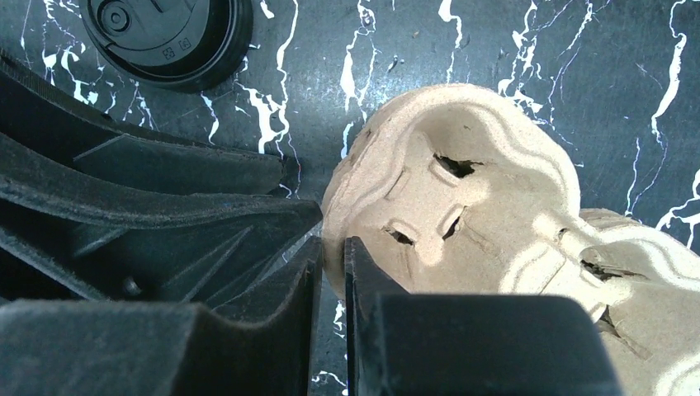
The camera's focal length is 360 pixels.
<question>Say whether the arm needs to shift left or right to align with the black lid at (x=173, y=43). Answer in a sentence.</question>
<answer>Relative to my fingers, the black lid at (x=173, y=43) is on my left.</answer>
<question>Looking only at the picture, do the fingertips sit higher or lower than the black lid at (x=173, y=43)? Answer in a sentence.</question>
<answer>In the picture, the fingertips appear lower than the black lid at (x=173, y=43).</answer>
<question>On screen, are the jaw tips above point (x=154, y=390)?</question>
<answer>Yes.</answer>
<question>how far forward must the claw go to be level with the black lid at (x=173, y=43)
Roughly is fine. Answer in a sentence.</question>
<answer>In the pointing direction, the distance still to close between the jaws and the black lid at (x=173, y=43) is 104 millimeters.</answer>
